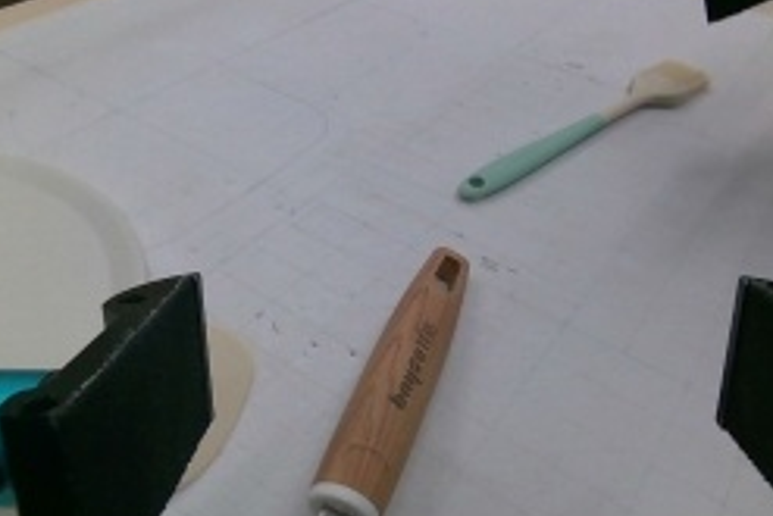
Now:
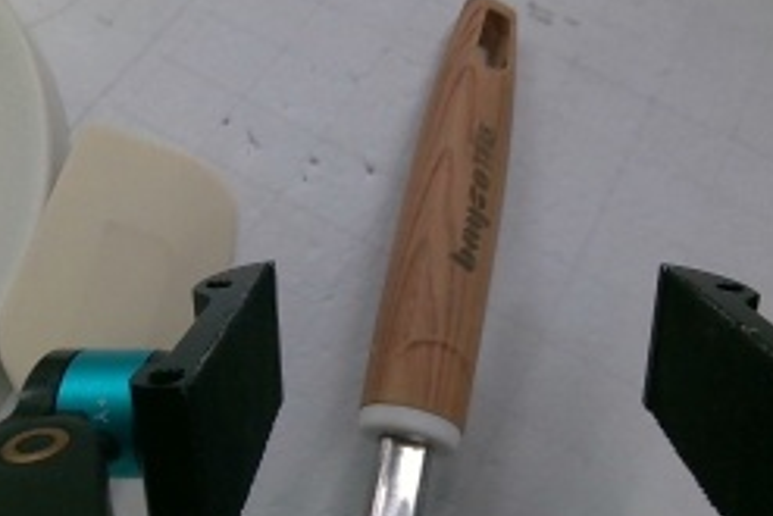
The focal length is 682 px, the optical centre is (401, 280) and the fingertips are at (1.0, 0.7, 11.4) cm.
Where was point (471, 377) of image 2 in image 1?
[395, 482]
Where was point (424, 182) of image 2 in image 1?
[380, 353]
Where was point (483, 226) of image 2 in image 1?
[416, 383]
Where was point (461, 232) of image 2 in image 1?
[399, 384]
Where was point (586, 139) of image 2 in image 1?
[512, 345]
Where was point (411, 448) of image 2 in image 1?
out of view
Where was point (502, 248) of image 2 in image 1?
[435, 409]
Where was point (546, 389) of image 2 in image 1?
[458, 510]
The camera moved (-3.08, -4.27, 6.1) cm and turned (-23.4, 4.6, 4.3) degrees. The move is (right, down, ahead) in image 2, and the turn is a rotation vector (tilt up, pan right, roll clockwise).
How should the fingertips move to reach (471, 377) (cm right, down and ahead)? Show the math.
In image 1: (395, 482)
Lens distortion: small
Corrected for the turn = (395, 482) rotated by (23.4, -4.6, -4.3) degrees = (345, 200)
Disparity in y = 200 - 377 = -177 px
Pixels from centre = 200 - 280 = -80 px
Depth = (focal length × move down - pixels from centre × move ahead) / disparity = (682 × (-4.27) - (-80) × 6.1) / (-177) = (-2912.14 - (-488)) / (-177) = -2424.14 / (-177) = 13.7 cm
Right of the camera = (x - centre x) × depth / focal length = (471 - 401) × 13.7 / 682 = 1.4 cm
Down from the camera = (y - centre y) × depth / focal length = (377 - 280) × 13.7 / 682 = 1.9 cm
From the fingertips = (right, down, depth) - fingertips = (1.4, 1.9, 13.7) - (1.0, 0.7, 11.4) = (0.4, 1.2, 2.3) cm
Between the fingers? no
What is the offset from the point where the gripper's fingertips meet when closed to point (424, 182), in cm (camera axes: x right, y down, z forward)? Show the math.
In image 1: (380, 353)
Lens distortion: small
Corrected for the turn = (380, 353) rotated by (23.4, -4.6, -4.3) degrees = (317, 71)
Disparity in y = 71 - 182 = -111 px
Pixels from centre = 71 - 280 = -209 px
Depth = (focal length × move down - pixels from centre × move ahead) / disparity = (682 × (-4.27) - (-209) × 6.1) / (-111) = (-2912.14 - (-1274.9)) / (-111) = -1637.24 / (-111) = 14.7 cm
Right of the camera = (x - centre x) × depth / focal length = (424 - 401) × 14.7 / 682 = 0.5 cm
Down from the camera = (y - centre y) × depth / focal length = (182 - 280) × 14.7 / 682 = -2.1 cm
From the fingertips = (right, down, depth) - fingertips = (0.5, -2.1, 14.7) - (1.0, 0.7, 11.4) = (-0.5, -2.8, 3.3) cm
Between the fingers? no
